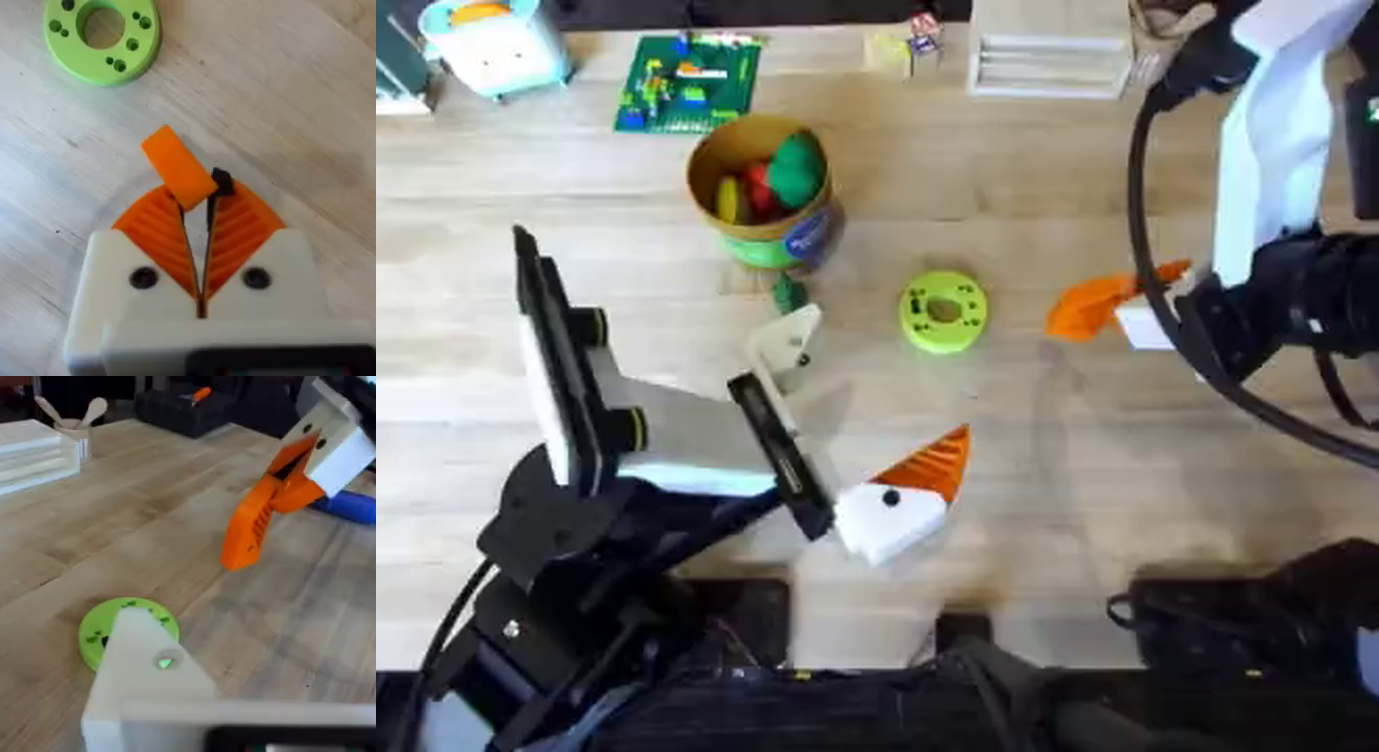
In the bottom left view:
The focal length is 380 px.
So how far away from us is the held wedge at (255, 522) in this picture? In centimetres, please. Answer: 35.5 cm
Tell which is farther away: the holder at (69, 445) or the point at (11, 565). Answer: the holder at (69, 445)
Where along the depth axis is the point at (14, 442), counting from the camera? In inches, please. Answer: 23.3 in
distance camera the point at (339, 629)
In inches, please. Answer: 16.9 in
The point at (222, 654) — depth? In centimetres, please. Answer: 37.7 cm
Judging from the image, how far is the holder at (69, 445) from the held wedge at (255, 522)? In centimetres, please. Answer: 40.7 cm
